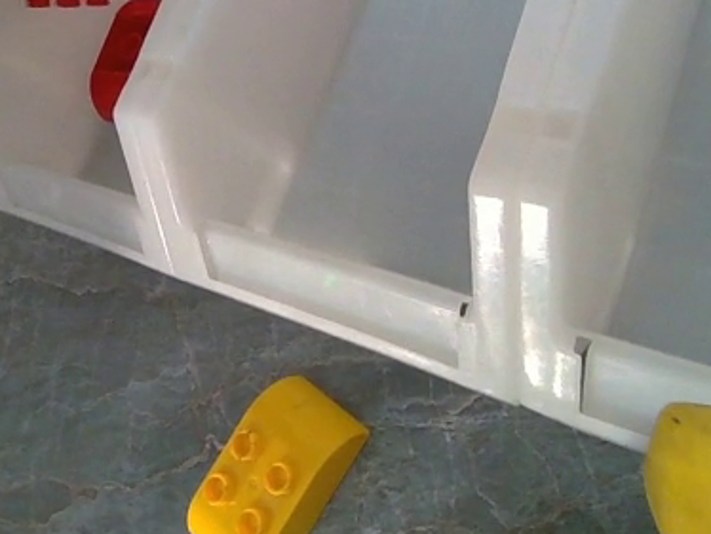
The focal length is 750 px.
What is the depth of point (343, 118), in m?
0.283
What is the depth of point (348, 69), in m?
0.290
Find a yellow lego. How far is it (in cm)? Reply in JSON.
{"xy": [288, 457], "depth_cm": 22.5}
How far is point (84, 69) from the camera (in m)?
0.346
